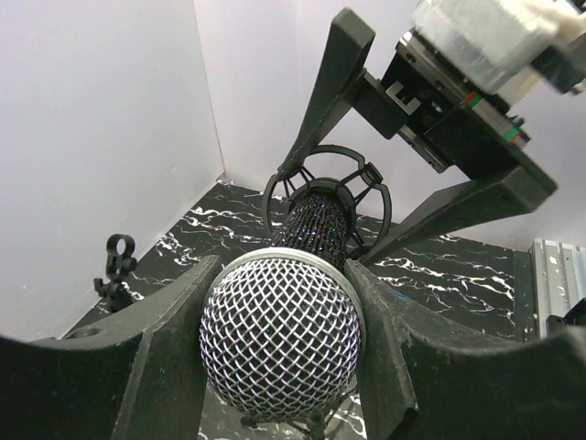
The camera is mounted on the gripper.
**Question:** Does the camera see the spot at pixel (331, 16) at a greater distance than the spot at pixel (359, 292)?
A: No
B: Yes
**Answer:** B

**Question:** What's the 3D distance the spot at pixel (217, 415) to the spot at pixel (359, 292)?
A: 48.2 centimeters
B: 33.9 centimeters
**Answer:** A

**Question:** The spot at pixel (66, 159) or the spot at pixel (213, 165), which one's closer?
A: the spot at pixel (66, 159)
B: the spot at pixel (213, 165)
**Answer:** A

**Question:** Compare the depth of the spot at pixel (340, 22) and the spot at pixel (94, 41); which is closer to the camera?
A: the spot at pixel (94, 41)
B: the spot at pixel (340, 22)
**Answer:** B

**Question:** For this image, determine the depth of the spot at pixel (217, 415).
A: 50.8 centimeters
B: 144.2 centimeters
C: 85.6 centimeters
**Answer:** A

